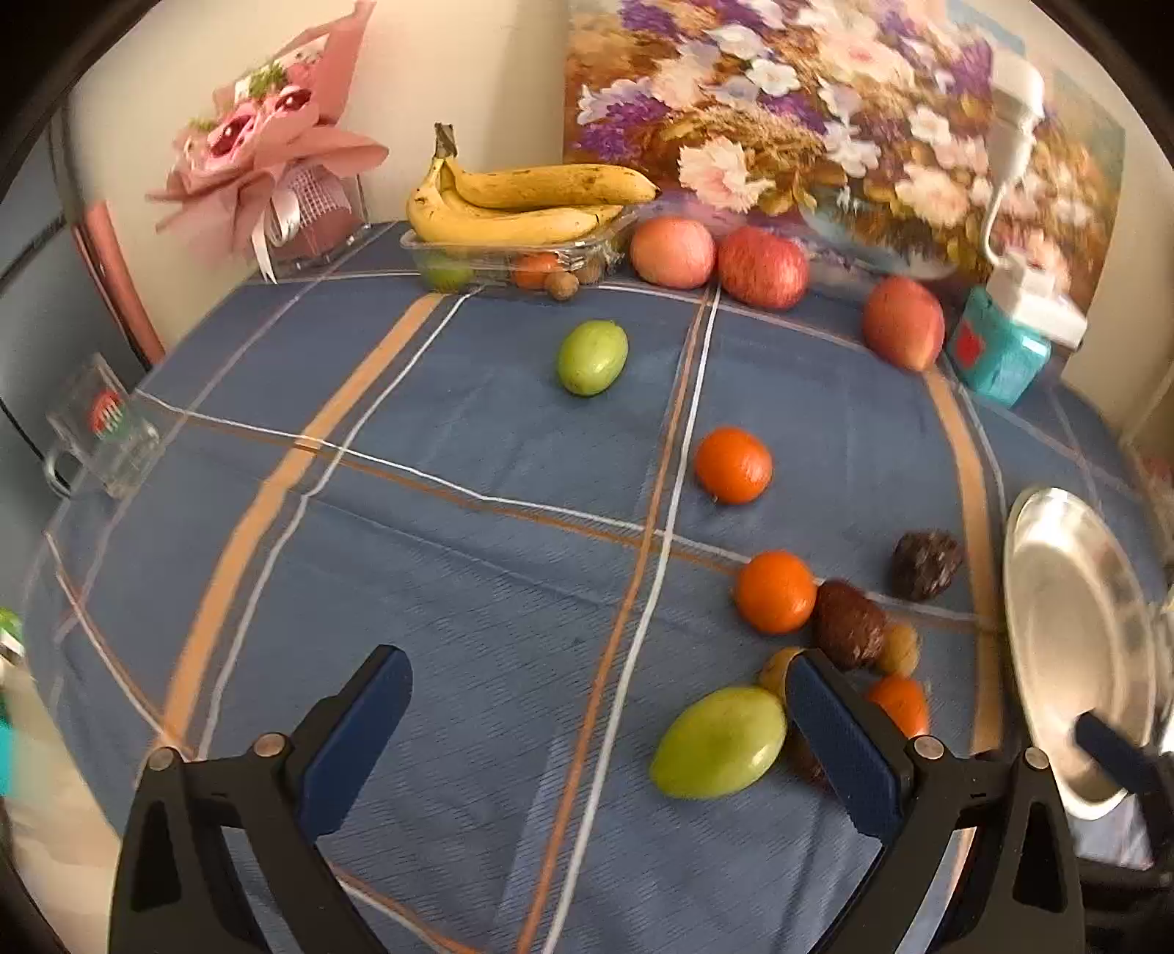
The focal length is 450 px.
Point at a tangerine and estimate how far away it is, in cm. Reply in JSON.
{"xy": [731, 461], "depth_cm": 20.6}
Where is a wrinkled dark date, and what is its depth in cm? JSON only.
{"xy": [927, 558], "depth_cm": 17.5}
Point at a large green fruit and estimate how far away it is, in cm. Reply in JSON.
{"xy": [719, 746], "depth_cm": 13.5}
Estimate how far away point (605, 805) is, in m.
0.149
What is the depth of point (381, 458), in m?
0.241
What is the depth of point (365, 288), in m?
0.363
